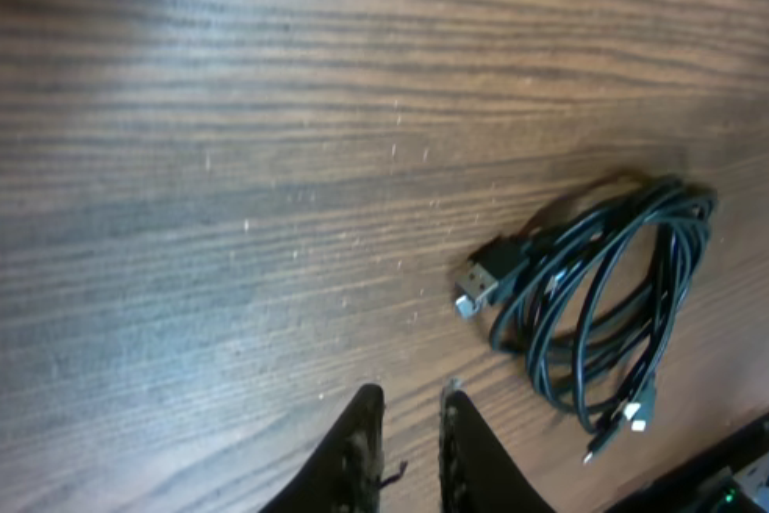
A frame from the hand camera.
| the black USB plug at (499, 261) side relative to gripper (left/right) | right |
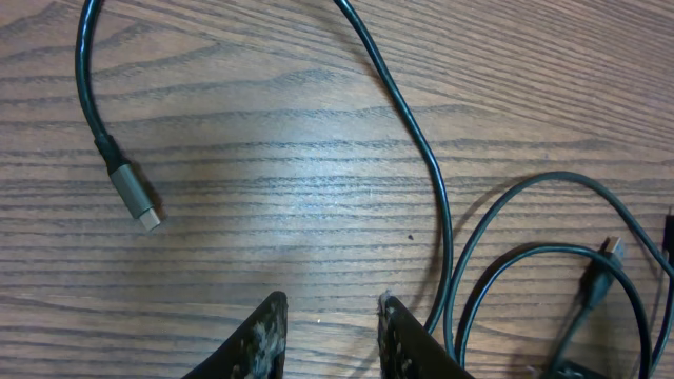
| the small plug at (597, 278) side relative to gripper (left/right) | right |
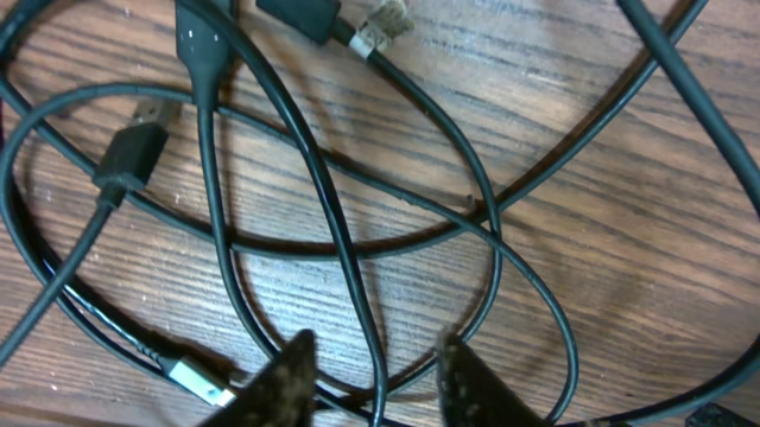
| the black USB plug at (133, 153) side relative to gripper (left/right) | left |
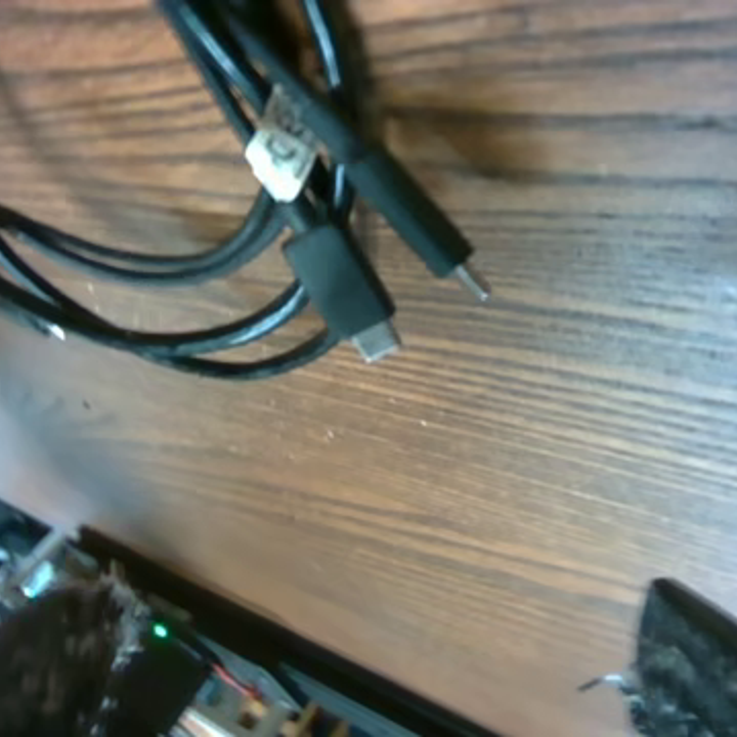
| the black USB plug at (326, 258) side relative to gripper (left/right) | left |
